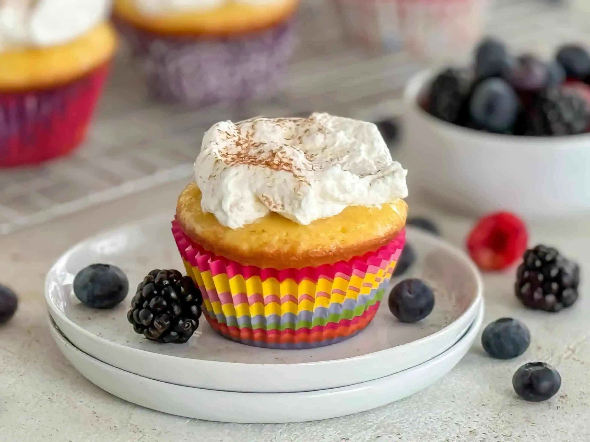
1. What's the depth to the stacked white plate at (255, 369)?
34.7 cm
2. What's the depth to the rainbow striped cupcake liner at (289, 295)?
36.9 cm
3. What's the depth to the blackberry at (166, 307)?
36.5 cm
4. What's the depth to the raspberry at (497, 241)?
45.4 cm
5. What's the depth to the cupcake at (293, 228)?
36.0 cm
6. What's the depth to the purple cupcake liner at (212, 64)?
56.4 cm
